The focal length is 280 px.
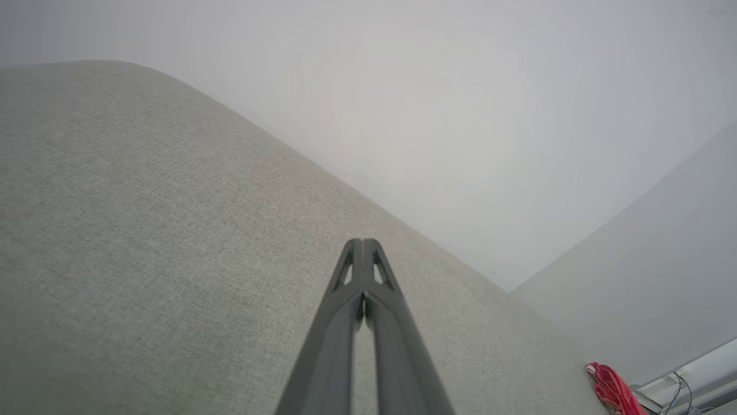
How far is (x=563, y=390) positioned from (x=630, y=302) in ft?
2.40

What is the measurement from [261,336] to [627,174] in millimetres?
825

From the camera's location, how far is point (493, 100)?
562mm

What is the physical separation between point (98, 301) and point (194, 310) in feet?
0.17

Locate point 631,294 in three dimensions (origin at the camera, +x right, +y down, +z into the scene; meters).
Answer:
(0.802, 0.299, 0.822)

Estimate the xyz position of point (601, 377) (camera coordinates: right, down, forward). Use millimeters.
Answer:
(395, 307, 452)

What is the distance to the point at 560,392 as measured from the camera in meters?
0.35

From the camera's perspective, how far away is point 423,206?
2.287 feet

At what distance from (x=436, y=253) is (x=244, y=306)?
1.024 ft

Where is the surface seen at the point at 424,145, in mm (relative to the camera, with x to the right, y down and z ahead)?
(123, -113, 620)

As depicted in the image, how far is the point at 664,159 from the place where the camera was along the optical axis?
0.61 metres

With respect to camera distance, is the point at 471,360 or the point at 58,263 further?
the point at 471,360

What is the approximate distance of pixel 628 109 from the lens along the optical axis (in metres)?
0.56

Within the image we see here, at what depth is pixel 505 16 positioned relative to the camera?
0.48m

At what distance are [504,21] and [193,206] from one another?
0.56 m

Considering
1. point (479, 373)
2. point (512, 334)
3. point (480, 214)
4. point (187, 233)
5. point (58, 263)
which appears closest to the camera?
point (58, 263)

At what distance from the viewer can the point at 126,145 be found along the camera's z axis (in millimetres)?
250

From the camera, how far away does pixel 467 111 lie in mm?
576

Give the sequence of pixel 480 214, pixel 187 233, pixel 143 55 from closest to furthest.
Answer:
pixel 187 233, pixel 143 55, pixel 480 214

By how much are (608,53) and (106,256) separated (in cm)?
76.5

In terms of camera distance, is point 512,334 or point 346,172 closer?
point 512,334

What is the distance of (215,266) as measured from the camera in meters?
0.21

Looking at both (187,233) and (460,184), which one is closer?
(187,233)
